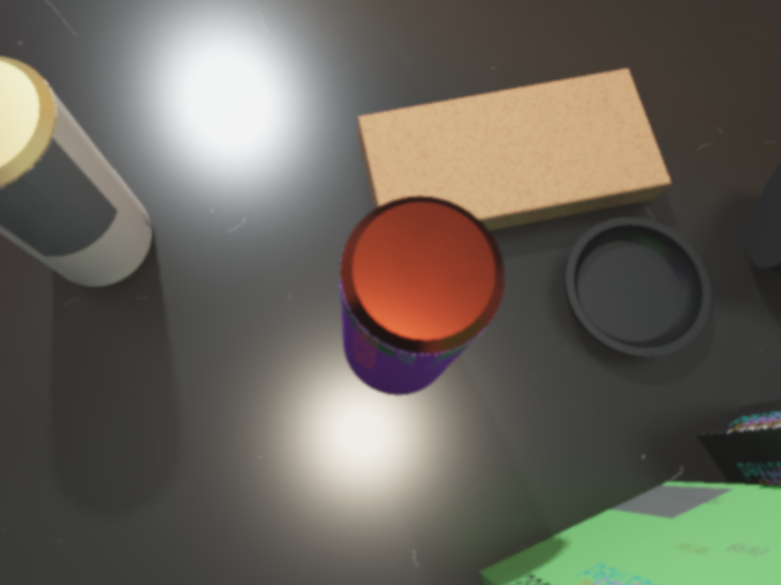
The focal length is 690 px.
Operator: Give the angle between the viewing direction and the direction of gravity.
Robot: ~14 degrees
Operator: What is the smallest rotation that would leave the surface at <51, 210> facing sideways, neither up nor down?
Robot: ~0 degrees
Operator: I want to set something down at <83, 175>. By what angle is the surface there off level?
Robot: ~90 degrees
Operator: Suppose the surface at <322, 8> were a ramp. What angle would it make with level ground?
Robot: ~0 degrees
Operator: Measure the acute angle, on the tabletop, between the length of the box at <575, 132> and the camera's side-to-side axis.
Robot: ~12 degrees
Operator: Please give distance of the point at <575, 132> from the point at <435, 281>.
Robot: ~179 millimeters
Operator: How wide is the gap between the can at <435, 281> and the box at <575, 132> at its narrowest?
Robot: ~22 millimeters
